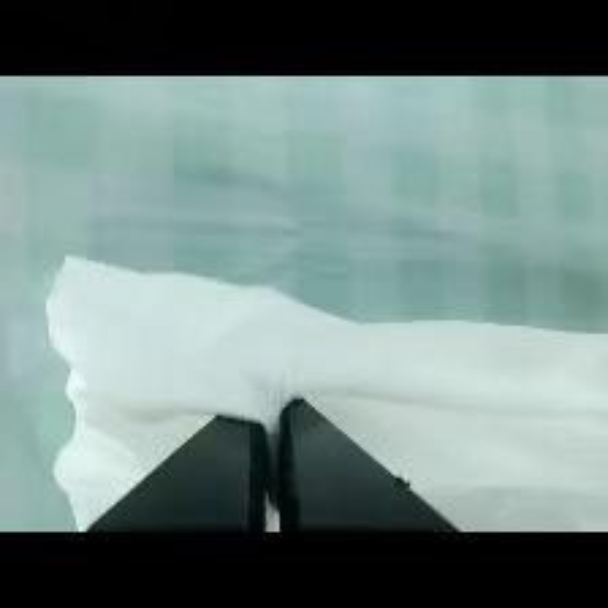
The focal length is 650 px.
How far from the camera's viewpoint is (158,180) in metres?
0.371

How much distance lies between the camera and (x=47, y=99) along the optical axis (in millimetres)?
347

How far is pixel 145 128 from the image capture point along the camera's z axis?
0.369 metres

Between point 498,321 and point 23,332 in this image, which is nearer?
point 23,332

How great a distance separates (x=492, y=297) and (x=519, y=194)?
0.085m

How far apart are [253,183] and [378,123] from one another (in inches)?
4.10

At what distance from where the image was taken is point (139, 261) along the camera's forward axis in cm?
36.1

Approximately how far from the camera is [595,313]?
512 millimetres

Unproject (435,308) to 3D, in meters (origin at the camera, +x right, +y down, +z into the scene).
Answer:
(0.104, -0.004, 0.445)

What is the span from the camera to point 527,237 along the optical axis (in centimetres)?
49.0

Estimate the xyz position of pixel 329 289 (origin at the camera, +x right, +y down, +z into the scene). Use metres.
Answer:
(0.029, -0.016, 0.411)

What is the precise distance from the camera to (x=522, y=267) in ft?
1.589

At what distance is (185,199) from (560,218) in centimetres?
30.0

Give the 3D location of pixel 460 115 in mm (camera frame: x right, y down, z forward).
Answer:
(127, -144, 470)

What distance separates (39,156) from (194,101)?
9.6 cm

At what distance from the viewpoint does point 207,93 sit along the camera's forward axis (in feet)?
1.272

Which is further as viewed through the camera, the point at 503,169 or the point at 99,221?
the point at 503,169

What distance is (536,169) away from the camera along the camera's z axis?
0.497m

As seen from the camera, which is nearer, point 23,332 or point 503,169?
point 23,332

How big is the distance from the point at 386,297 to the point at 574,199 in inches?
7.79

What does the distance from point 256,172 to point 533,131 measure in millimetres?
237
